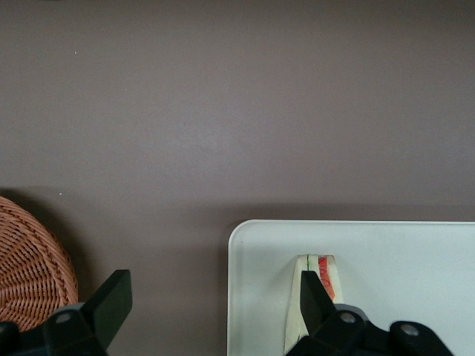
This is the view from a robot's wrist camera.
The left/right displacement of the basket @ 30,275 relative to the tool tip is 250 millimeters left.
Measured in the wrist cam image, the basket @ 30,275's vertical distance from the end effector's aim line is 97 millimeters down.
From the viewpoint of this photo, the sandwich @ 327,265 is 367 millimeters away.
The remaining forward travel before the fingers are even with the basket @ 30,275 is 184 millimeters.
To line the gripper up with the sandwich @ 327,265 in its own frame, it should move 126 millimeters right and 88 millimeters down.
